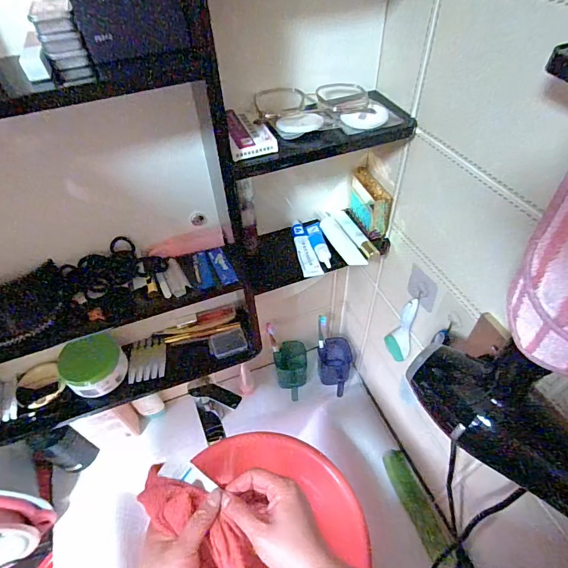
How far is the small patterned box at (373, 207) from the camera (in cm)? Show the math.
Endpoints: (359, 166), (384, 237)
True size ≈ 11.7 cm
Size in the image = √((384 − 359)² + (237 − 166)²) = 75 px
Focal length ≈ 380 px
Depth = focal length × true size / size in the image = 380 × 11.7 / 75 = 59.3 cm
